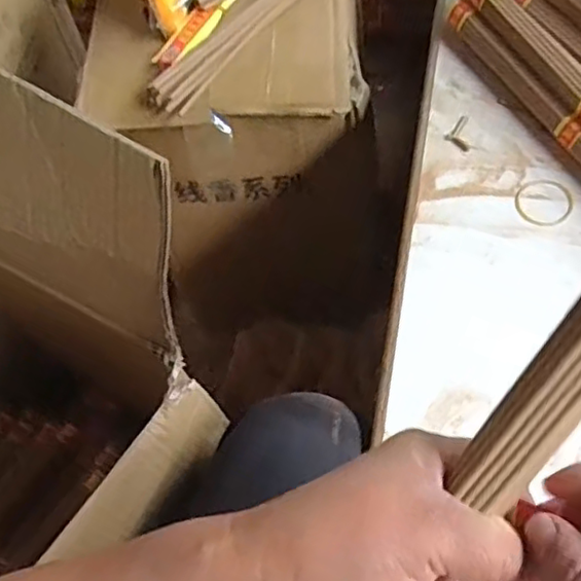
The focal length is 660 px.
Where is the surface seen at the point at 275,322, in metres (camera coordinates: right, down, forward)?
(-0.017, 0.043, 0.849)

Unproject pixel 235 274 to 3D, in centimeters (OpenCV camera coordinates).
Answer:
(-6.7, -1.7, 87.9)

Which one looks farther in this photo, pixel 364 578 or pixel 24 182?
pixel 24 182

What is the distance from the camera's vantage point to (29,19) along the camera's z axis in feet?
3.00

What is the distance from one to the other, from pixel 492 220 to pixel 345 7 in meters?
0.33

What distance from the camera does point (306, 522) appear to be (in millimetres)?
222

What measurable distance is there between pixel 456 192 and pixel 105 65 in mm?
378

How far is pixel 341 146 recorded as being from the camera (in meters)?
0.82

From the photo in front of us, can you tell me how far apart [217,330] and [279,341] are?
109 millimetres

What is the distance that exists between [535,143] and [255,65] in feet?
0.90

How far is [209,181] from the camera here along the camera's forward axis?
0.71 metres

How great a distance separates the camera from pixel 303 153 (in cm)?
70.5

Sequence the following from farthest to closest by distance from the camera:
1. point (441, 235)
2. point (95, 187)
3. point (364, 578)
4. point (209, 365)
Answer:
1. point (209, 365)
2. point (441, 235)
3. point (95, 187)
4. point (364, 578)

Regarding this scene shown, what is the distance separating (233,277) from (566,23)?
0.49 meters

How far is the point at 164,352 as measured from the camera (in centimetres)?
50.7

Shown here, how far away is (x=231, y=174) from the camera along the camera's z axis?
2.326ft

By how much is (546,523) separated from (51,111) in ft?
1.25

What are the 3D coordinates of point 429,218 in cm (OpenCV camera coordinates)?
(10.9, -5.4, 51.6)

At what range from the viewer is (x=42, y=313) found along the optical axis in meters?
0.81

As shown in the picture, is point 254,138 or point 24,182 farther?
point 254,138

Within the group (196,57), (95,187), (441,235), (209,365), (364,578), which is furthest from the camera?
(209,365)

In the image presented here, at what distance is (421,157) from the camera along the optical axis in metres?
0.55

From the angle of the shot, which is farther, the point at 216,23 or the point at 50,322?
the point at 50,322
